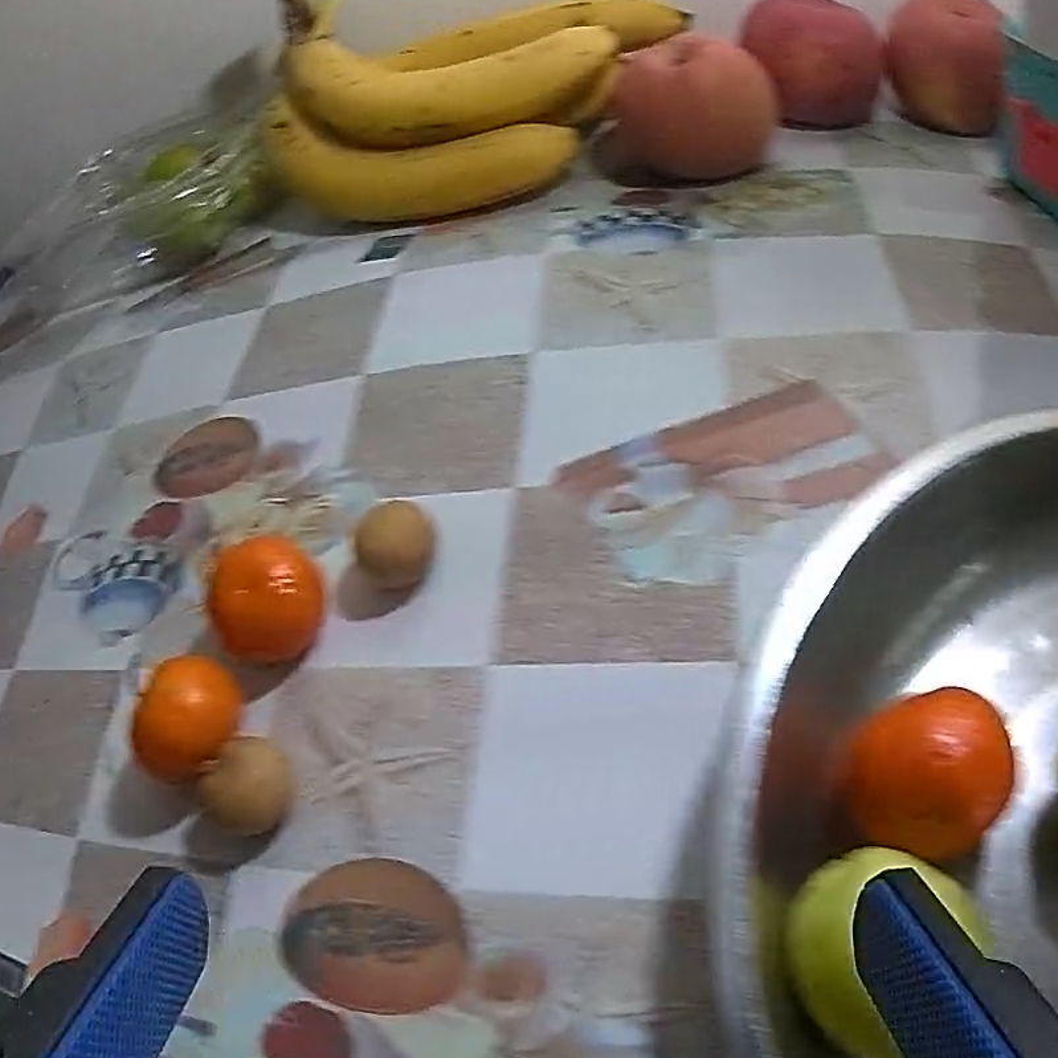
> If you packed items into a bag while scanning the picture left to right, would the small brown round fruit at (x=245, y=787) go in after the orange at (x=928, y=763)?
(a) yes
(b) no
b
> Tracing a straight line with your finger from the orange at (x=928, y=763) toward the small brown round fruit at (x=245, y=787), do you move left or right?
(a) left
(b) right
a
